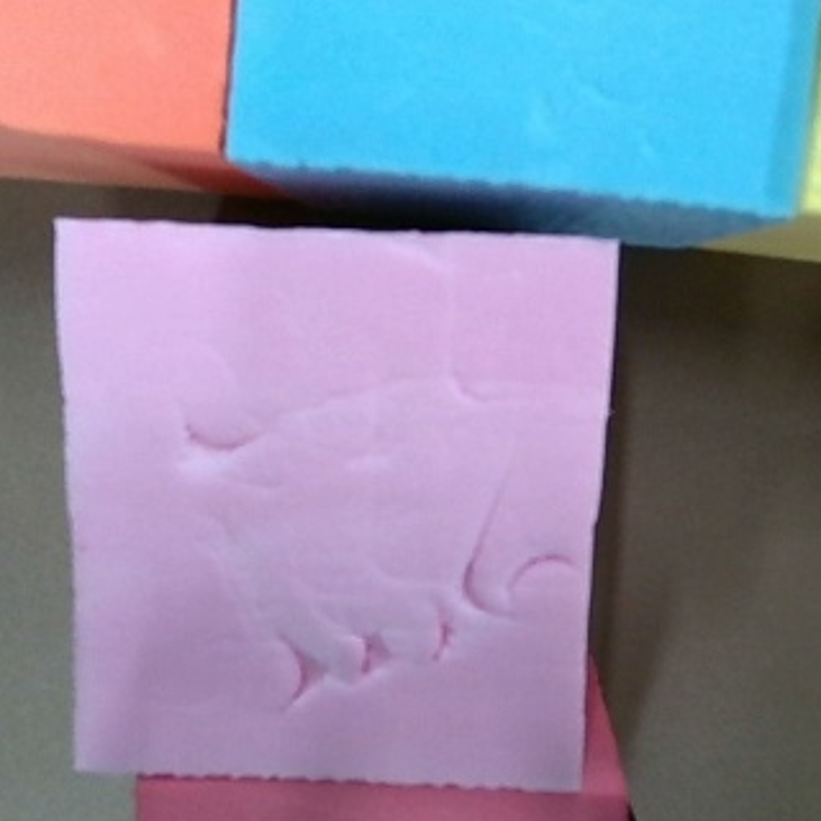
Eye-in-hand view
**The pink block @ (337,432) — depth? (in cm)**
10.1 centimeters

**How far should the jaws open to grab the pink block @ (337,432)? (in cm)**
5.4 centimeters

